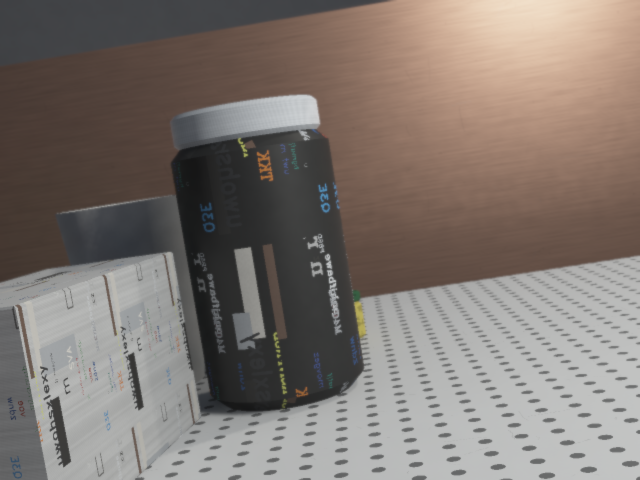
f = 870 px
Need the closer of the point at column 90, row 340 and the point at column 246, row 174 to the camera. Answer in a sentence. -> The point at column 90, row 340 is nearer the lens.
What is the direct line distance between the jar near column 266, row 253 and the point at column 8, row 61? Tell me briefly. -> Estimated: 3.110 metres.
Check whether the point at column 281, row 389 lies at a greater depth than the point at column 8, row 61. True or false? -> False.
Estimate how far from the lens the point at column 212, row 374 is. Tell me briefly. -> Looks like 0.387 metres.
